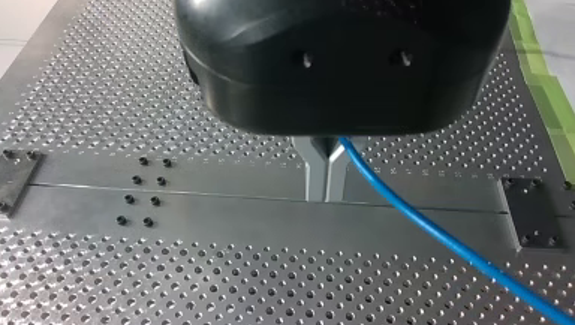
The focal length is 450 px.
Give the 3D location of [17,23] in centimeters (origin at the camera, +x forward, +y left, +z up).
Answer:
(78.6, 46.0, 23.7)

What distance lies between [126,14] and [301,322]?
62.2cm

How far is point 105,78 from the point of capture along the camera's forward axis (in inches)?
27.07

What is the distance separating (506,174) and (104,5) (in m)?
0.71

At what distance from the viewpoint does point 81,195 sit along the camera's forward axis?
1.787ft

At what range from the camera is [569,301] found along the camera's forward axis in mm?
461

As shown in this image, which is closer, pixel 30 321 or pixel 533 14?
pixel 30 321

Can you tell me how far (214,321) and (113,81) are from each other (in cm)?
40.9

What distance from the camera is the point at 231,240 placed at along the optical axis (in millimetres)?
505

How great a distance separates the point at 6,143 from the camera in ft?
1.96

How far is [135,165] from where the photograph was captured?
0.58m

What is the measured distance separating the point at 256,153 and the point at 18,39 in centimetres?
47.1

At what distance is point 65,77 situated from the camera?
688 mm

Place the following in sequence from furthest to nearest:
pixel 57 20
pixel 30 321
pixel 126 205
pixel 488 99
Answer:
1. pixel 57 20
2. pixel 488 99
3. pixel 126 205
4. pixel 30 321

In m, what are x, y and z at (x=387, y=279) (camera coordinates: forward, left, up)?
(0.476, -0.105, -0.123)

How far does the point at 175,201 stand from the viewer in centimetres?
54.0

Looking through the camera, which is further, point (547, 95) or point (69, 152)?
point (547, 95)
